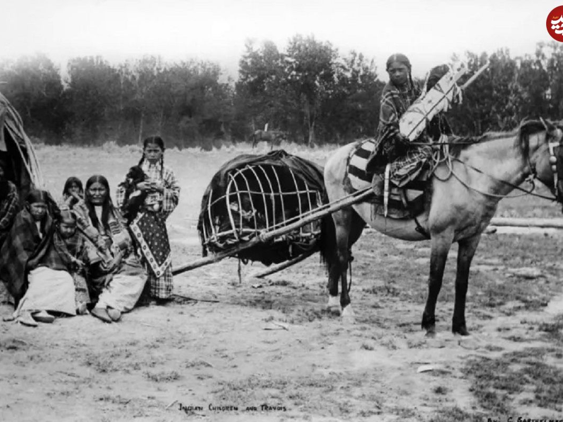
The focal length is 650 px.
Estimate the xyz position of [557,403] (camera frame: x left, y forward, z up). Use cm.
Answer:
(-166, 391, -116)

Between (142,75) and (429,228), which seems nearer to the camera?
(429,228)

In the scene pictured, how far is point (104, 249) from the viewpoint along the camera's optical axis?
19.2 ft

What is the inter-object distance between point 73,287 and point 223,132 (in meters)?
3.12

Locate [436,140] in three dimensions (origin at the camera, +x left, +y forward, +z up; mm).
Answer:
(-1331, 5564, 604)

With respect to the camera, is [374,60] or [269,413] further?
[374,60]

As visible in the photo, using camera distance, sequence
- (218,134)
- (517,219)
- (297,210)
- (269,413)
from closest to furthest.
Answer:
(269,413), (297,210), (218,134), (517,219)

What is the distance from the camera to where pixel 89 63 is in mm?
6238

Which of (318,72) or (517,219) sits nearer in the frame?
(318,72)

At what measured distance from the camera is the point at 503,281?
754 centimetres

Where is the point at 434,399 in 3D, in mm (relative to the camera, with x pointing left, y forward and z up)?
(-935, 3962, -1152)

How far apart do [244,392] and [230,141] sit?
14.7 ft

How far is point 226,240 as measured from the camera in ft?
19.9

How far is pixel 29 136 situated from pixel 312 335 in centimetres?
411

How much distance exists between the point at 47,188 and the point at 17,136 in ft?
2.11

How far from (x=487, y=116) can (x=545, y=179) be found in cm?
222

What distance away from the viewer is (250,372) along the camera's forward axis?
4.43 m

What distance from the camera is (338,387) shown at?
4139 millimetres

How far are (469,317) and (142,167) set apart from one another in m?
3.33

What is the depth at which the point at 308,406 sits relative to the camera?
12.5 ft

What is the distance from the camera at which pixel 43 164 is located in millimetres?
7645

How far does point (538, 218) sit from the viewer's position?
10.2m

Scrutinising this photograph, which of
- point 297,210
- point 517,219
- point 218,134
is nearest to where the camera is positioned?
point 297,210
